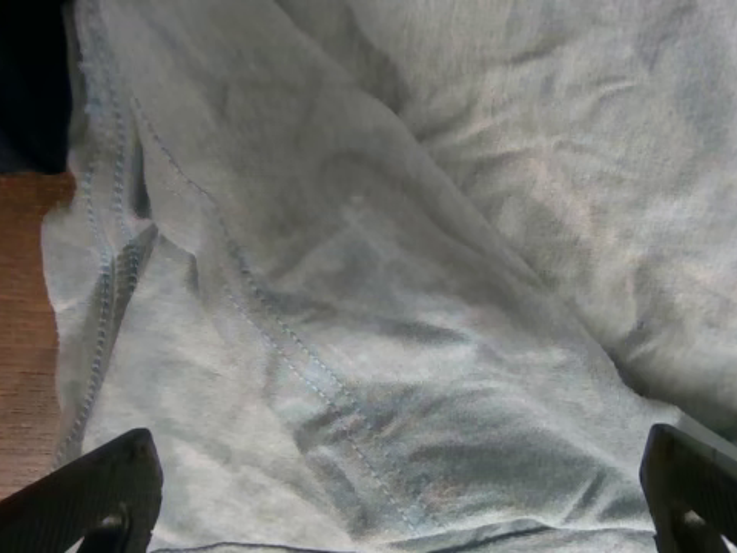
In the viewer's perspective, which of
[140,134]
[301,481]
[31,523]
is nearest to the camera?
[31,523]

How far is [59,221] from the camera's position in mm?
132

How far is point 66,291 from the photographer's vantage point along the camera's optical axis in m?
0.134

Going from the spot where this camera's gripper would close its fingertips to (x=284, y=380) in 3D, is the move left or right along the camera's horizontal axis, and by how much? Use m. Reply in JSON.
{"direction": "left", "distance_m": 0.028}

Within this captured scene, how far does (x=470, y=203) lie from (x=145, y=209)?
81 millimetres

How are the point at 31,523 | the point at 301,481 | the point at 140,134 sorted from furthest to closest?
the point at 301,481, the point at 140,134, the point at 31,523

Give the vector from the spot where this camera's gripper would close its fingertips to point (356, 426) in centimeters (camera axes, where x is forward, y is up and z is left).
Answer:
(4.5, -0.8, 0.9)

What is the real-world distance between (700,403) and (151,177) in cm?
16.1

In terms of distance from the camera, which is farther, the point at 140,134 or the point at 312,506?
the point at 312,506

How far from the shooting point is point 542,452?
0.139 m

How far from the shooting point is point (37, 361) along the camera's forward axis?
14.8 cm

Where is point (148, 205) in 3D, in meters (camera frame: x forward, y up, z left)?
(0.127, 0.018, 0.054)

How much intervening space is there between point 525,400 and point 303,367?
61mm

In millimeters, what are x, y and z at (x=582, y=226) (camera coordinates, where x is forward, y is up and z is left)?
(126, 13, -56)

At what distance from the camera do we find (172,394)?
5.52 inches

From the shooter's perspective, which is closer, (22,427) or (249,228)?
(249,228)

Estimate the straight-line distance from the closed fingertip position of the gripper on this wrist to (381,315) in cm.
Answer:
4.1

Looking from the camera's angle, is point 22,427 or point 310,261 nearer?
point 310,261

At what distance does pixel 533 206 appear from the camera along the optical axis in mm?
125

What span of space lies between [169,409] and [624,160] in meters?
0.138

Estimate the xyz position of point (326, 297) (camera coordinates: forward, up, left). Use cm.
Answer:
(12.8, -0.5, 1.0)

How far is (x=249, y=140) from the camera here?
122 millimetres

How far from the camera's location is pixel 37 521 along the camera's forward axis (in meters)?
0.068

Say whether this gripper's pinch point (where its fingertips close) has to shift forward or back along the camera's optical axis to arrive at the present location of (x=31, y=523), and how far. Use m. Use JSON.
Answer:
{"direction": "back", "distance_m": 0.028}

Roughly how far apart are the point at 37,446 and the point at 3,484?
0.018 meters

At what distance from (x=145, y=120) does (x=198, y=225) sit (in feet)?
0.087

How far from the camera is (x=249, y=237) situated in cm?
12.7
